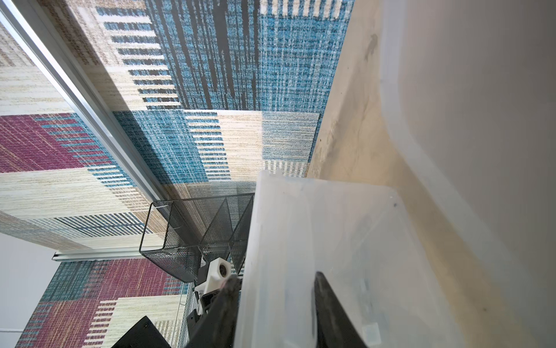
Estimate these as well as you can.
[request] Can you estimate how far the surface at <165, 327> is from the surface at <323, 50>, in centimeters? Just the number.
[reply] 96.5
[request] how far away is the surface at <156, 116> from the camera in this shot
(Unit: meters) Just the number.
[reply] 0.385
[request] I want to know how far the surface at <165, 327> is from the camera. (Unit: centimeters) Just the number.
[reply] 73.3
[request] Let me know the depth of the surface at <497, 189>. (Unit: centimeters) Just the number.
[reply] 9.4
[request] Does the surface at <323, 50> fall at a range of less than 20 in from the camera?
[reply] yes
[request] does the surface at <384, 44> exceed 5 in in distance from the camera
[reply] yes
